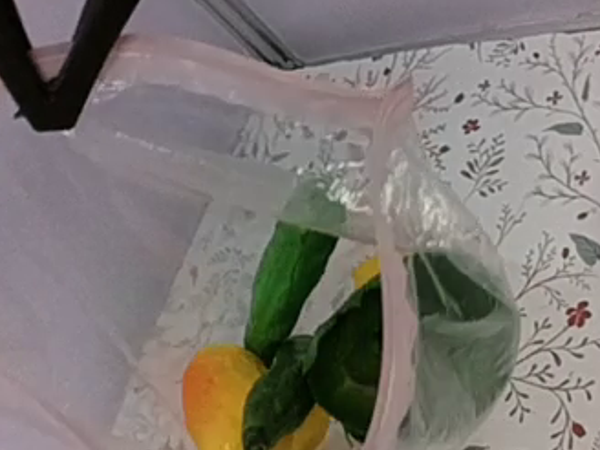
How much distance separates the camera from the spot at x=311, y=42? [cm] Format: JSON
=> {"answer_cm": 76.9}
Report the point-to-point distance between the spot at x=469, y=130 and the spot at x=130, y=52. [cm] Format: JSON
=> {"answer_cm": 39.5}
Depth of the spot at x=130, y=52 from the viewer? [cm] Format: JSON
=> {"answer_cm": 19.2}
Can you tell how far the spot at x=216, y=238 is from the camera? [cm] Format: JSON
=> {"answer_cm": 67.5}
